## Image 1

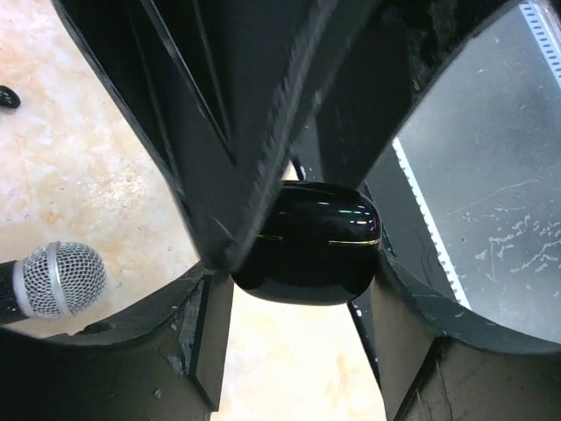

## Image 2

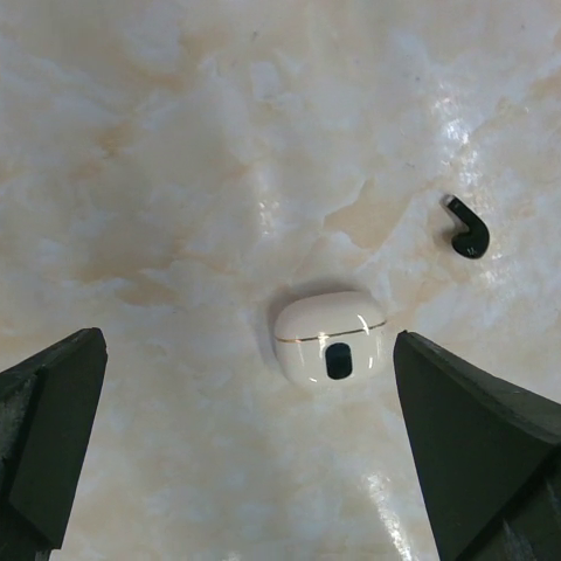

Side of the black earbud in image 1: left.
